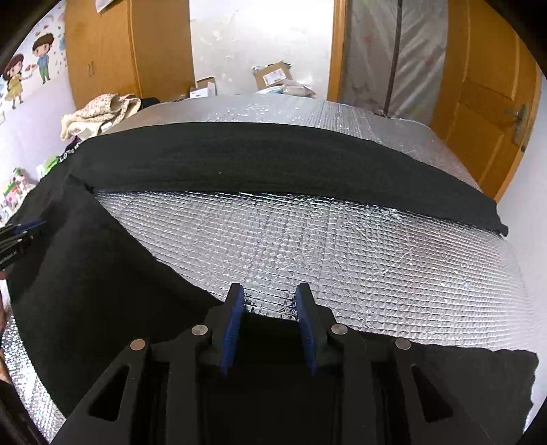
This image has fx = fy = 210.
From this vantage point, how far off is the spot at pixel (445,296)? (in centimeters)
About 11.6 cm
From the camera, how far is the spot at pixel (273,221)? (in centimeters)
About 16.5 cm
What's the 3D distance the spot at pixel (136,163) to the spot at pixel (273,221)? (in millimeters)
About 197 mm
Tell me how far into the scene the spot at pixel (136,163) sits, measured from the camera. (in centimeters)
About 21.6 cm
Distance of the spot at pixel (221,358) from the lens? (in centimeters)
About 6.4 cm
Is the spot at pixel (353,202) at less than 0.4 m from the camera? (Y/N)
Y
